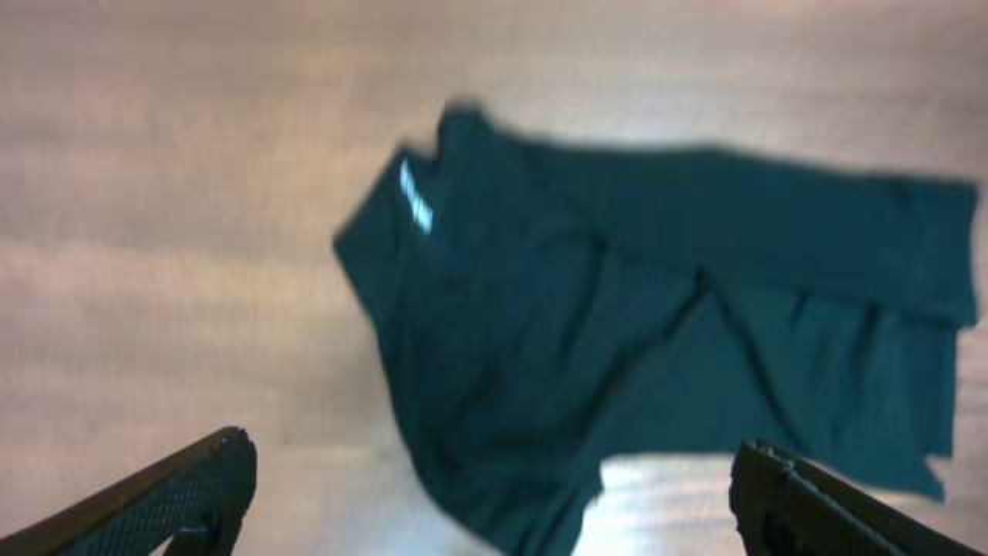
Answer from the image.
Question for the scene: gripper goes 10 centimeters ahead in its facing direction — is the dark fabric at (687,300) still beyond it? -> yes
do i go right to grab the dark fabric? -> yes
